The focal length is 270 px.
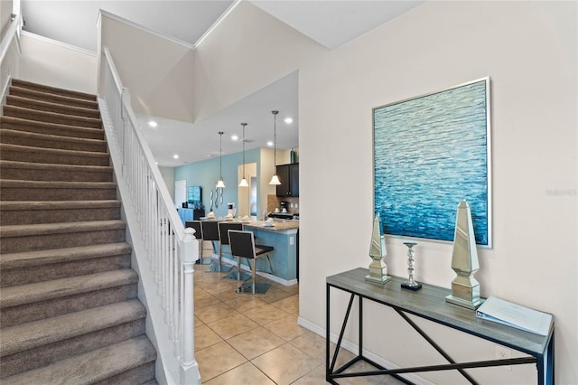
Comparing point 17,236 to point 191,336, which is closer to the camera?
point 191,336

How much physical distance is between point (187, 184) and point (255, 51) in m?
8.29

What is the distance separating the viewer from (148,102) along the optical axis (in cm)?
418

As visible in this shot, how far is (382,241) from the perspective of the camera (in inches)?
74.5

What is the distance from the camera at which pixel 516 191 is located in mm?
1448

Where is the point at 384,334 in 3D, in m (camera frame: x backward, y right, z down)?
(-2.04, 0.72, 1.07)

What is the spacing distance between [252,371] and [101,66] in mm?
4422

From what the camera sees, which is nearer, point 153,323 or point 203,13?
point 153,323

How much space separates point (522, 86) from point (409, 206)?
35.0 inches

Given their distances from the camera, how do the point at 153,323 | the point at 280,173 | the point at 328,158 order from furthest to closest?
1. the point at 280,173
2. the point at 328,158
3. the point at 153,323

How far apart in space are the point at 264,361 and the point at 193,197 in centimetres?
833

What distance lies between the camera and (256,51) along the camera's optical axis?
3195 mm

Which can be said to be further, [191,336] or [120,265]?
[120,265]

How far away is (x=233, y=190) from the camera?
7.83 m

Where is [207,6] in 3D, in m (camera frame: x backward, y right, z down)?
(-4.51, -1.36, -3.09)

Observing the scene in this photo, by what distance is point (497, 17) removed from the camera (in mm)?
1510

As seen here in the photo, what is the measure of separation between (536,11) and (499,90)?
0.39 meters

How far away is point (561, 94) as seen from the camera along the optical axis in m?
1.31

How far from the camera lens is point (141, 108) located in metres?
4.14

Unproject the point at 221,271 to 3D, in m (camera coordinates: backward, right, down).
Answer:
(-4.68, -1.16, 1.37)

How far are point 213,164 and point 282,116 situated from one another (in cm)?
511

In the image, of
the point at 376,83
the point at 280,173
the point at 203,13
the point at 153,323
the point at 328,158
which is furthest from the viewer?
the point at 280,173

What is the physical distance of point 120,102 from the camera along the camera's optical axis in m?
2.74
